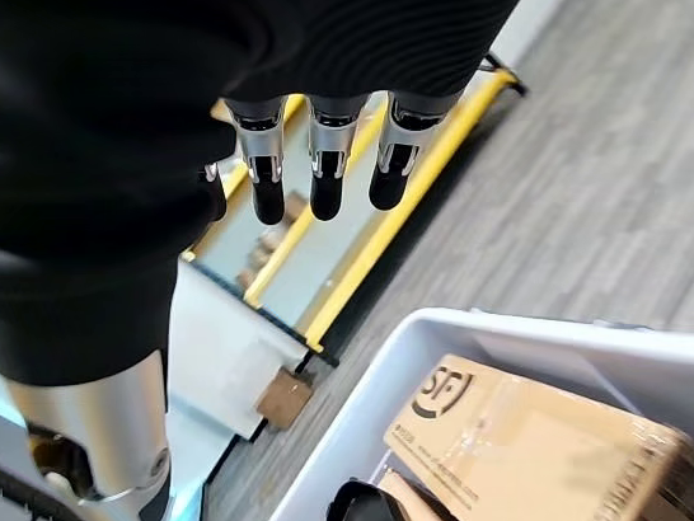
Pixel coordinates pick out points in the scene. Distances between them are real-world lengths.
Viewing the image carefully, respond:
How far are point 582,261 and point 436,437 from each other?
2.346ft

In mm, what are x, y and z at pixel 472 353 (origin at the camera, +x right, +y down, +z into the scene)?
(115, 88, 382)

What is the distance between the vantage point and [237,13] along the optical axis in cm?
5.0

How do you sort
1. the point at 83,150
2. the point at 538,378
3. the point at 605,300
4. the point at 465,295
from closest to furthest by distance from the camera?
the point at 83,150
the point at 538,378
the point at 605,300
the point at 465,295

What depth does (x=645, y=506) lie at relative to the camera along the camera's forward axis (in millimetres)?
204

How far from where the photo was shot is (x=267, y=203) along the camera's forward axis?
176 millimetres

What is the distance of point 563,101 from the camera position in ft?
4.424

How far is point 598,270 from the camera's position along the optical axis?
2.819 ft

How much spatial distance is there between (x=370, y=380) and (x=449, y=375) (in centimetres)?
8.6

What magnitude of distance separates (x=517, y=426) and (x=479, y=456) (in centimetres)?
3.7

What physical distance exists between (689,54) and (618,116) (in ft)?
0.617

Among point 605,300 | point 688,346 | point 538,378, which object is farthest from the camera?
point 605,300

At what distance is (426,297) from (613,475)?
1.043 m

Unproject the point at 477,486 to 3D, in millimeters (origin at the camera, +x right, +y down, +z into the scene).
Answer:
(91, 158, 283)

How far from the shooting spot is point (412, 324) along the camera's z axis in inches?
16.78

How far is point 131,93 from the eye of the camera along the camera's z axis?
0.045 meters

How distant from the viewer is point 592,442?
241 millimetres

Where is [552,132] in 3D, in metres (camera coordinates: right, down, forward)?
(0.609, -0.379, 1.292)

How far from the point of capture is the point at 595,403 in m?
0.256

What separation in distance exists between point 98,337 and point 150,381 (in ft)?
0.051

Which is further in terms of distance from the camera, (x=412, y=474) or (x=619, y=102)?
(x=619, y=102)

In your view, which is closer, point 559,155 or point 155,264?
point 155,264

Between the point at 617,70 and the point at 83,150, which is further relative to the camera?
the point at 617,70
